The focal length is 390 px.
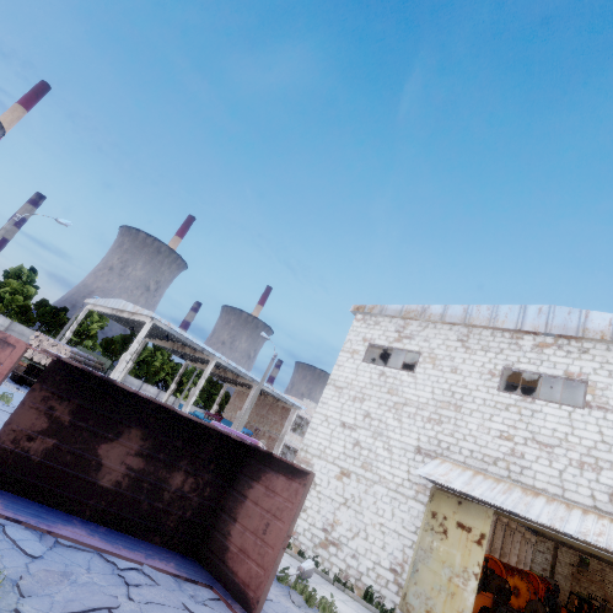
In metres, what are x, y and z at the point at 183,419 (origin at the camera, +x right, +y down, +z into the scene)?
(-3.26, 3.06, 11.05)

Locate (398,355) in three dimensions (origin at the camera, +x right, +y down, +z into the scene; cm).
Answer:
(569, 302, 2370)

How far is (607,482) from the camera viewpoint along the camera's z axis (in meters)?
11.7

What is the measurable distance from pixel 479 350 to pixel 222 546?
1177 cm

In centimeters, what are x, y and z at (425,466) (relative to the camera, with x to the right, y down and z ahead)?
(432, 572, 1406)

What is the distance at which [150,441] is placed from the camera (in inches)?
421

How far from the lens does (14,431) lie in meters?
9.78

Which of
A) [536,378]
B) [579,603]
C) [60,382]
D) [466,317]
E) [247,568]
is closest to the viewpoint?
[247,568]

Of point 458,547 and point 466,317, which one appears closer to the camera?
point 458,547

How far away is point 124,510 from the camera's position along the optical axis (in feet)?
33.6

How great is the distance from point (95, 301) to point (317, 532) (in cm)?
3221

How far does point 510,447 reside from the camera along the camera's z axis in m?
13.7

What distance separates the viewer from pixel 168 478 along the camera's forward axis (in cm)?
1068

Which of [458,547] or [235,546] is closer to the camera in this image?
[235,546]

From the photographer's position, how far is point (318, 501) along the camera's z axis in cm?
1686

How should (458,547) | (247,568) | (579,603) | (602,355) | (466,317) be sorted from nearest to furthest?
(247,568)
(458,547)
(602,355)
(466,317)
(579,603)

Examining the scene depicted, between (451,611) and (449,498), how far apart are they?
310cm

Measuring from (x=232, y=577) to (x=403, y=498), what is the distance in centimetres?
770

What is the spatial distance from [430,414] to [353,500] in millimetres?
4620

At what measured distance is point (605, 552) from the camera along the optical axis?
1091cm

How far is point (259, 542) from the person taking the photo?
9533mm

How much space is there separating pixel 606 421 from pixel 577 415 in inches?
31.2

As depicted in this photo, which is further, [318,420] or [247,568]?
[318,420]
